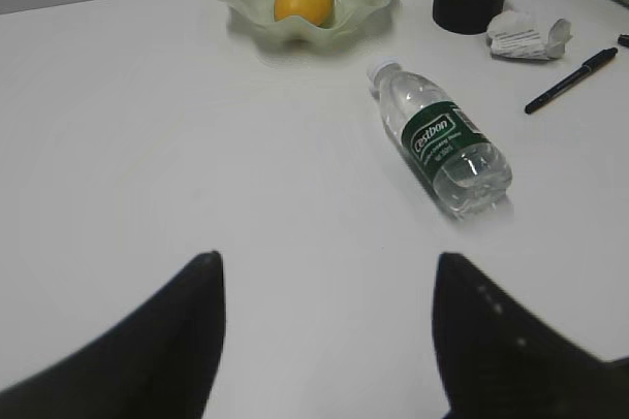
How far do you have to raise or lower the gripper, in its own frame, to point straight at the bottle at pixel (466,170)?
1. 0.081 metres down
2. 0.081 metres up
1
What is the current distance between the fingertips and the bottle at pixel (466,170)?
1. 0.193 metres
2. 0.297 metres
2
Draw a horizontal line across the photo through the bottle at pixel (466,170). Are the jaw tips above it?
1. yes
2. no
2
